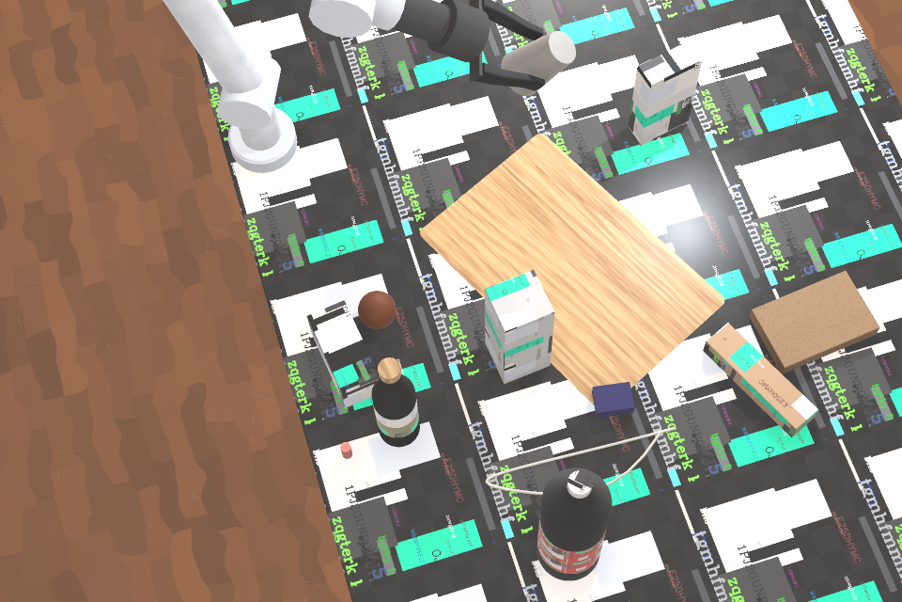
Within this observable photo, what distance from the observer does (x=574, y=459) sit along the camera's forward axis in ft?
7.067

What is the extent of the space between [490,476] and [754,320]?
0.455 m

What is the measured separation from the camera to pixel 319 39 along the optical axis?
8.067 ft

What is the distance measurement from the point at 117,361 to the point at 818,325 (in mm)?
1487

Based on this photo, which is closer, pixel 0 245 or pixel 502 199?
pixel 502 199

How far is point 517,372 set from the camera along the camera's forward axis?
7.163 ft

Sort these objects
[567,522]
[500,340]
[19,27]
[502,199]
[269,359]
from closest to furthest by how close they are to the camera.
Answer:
1. [567,522]
2. [500,340]
3. [502,199]
4. [269,359]
5. [19,27]

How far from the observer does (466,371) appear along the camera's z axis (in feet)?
7.264

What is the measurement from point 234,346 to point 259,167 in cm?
79.6

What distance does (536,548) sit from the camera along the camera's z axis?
6.895 feet

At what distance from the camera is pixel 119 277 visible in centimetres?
313.6

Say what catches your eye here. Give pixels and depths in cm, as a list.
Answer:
- box (814, 322): 220.3 cm
- bottle (395, 404): 202.9 cm

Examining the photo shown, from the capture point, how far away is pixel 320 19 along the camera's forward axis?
1881mm

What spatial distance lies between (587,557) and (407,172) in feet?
2.290

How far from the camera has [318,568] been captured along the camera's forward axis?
2871mm

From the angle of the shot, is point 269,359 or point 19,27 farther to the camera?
point 19,27

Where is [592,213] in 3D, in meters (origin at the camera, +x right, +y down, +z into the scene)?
(0.217, -0.133, 2.314)

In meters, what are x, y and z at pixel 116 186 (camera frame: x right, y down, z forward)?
(-0.714, -0.244, 3.224)
